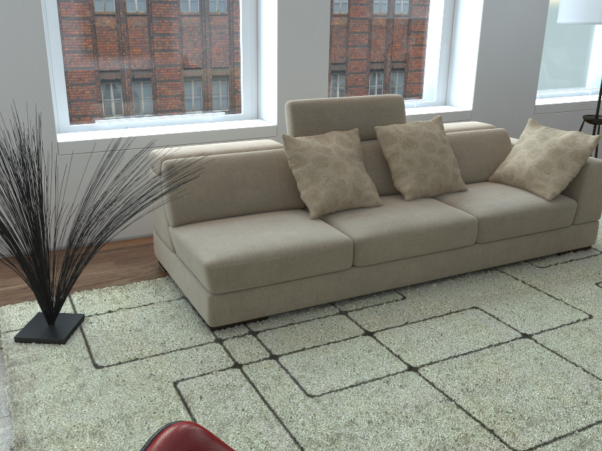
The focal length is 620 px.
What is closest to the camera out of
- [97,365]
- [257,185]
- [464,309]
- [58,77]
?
[97,365]

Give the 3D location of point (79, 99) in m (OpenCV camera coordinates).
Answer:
(-1.43, -0.81, 3.98)

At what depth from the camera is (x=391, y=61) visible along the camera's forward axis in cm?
497

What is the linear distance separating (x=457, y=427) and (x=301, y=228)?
1.26 m

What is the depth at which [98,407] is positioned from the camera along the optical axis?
2308 mm

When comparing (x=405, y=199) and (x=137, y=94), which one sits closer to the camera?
(x=405, y=199)

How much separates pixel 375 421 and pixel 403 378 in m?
0.32

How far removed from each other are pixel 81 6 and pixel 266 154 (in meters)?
1.56

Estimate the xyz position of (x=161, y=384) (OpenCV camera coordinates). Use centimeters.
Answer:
(-55, 63, 247)

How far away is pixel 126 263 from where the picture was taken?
3.67 m

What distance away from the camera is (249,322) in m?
2.95

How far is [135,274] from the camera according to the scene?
11.5 feet

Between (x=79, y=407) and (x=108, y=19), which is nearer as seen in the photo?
(x=79, y=407)

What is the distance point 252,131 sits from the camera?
423 cm

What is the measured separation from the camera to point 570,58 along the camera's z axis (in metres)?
5.87

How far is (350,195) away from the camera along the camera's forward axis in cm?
337

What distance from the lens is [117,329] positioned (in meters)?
2.88

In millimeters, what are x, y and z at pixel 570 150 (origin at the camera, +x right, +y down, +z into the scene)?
(1606, -449, 3748)

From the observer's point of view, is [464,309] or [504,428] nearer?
[504,428]

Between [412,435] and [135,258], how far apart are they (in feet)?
7.03

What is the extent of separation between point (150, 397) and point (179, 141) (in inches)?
80.5

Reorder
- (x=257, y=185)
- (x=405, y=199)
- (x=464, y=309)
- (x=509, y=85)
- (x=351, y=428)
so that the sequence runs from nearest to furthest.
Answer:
(x=351, y=428), (x=464, y=309), (x=257, y=185), (x=405, y=199), (x=509, y=85)

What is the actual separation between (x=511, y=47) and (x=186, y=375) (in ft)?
12.8
